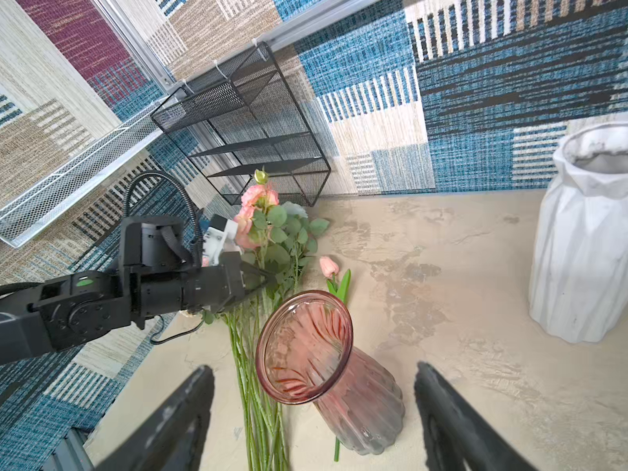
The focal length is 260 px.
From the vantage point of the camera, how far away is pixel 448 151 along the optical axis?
1.775 ft

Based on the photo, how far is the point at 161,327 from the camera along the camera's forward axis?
0.777 m

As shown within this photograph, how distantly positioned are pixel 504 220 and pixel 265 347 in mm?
463

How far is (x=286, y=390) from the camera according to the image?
23.6 cm

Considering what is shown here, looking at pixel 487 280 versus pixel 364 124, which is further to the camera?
pixel 364 124

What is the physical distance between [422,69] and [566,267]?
370mm

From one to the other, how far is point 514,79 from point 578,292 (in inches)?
12.63

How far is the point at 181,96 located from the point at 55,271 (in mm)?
488

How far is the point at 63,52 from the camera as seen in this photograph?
1.907 ft

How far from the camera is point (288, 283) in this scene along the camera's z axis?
1.901 ft

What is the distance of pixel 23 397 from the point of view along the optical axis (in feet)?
1.855

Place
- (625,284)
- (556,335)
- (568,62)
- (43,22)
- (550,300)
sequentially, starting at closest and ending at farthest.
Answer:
(625,284)
(550,300)
(556,335)
(568,62)
(43,22)

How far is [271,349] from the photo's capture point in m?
0.265

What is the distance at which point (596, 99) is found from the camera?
15.10 inches

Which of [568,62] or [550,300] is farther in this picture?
[568,62]

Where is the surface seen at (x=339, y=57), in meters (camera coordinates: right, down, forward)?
(0.050, -0.321, 0.510)

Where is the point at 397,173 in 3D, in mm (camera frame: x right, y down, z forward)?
(199, -140, 635)

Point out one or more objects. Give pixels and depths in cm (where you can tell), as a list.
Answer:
- white faceted vase (602, 244): 22.0 cm
- red ribbed glass vase (305, 342)
